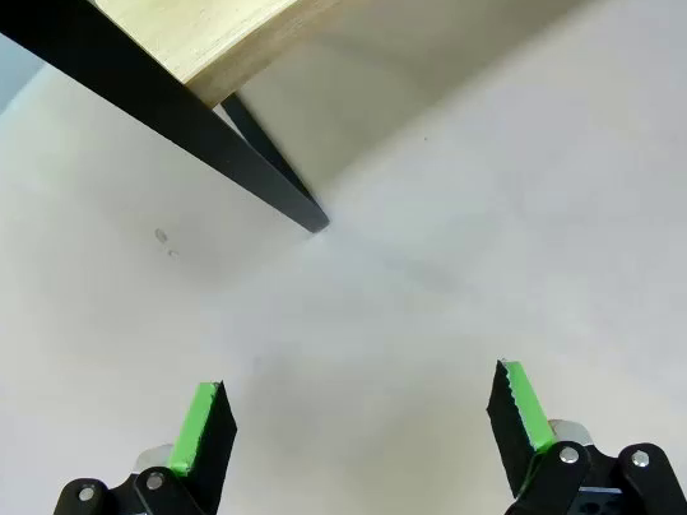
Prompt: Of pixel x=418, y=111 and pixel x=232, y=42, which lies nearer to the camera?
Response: Pixel x=232, y=42

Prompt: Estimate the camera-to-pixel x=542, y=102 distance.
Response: 23.6 centimeters

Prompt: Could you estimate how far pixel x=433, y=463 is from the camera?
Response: 22.6 centimeters

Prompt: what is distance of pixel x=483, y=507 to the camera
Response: 22.0 centimeters

